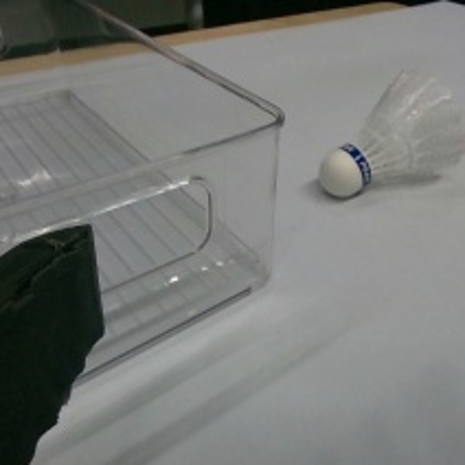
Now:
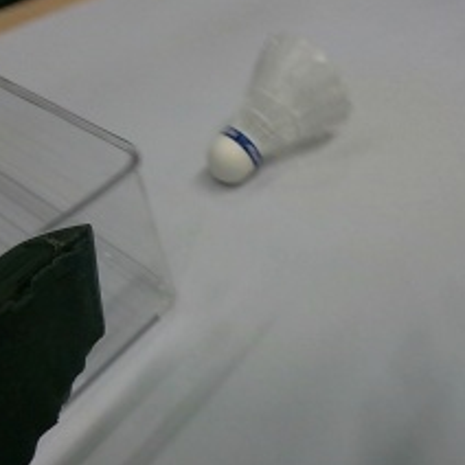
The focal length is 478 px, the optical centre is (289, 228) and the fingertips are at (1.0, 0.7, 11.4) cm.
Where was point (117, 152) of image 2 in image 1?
[263, 114]
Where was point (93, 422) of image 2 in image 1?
[162, 372]
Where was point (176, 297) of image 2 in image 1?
[270, 277]
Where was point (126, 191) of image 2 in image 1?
[260, 146]
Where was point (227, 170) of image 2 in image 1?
[336, 183]
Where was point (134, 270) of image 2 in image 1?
[236, 247]
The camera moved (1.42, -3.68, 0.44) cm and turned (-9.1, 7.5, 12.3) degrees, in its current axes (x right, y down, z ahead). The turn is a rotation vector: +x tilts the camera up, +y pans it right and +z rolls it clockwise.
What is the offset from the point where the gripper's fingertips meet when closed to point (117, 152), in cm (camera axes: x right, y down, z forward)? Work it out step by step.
Match in image 1: (263, 114)
Lens distortion: small
Corrected for the turn = (263, 114) rotated by (9.1, -7.5, -12.3) degrees = (163, 43)
Shift in y = 43 - 152 = -109 px
Pixels from centre = 43 - 228 = -185 px
Depth = (focal length * move down - pixels from centre * move ahead) / shift = (478 * (-3.68) - (-185) * 0.44) / (-109) = (-1759.04 - (-81.4)) / (-109) = -1677.64 / (-109) = 15.4 cm
Right of the camera = (x - centre x) * depth / focal length = (117 - 289) * 15.4 / 478 = -5.5 cm
Down from the camera = (y - centre y) * depth / focal length = (152 - 228) * 15.4 / 478 = -2.4 cm
From the fingertips = (right, down, depth) - fingertips = (-5.5, -2.4, 15.4) - (1.0, 0.7, 11.4) = (-6.5, -3.1, 4.0) cm
Between the fingers? no
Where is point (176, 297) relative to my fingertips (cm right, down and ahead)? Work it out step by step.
Match in image 1: (270, 277)
Lens distortion: small
Corrected for the turn = (270, 277) rotated by (9.1, -7.5, -12.3) degrees = (210, 211)
Shift in y = 211 - 297 = -86 px
Pixels from centre = 211 - 228 = -17 px
Depth = (focal length * move down - pixels from centre * move ahead) / shift = (478 * (-3.68) - (-17) * 0.44) / (-86) = (-1759.04 - (-7.48)) / (-86) = -1751.56 / (-86) = 20.4 cm
Right of the camera = (x - centre x) * depth / focal length = (176 - 289) * 20.4 / 478 = -4.8 cm
Down from the camera = (y - centre y) * depth / focal length = (297 - 228) * 20.4 / 478 = 2.9 cm
From the fingertips = (right, down, depth) - fingertips = (-4.8, 2.9, 20.4) - (1.0, 0.7, 11.4) = (-5.8, 2.2, 9.0) cm
Between the fingers? no
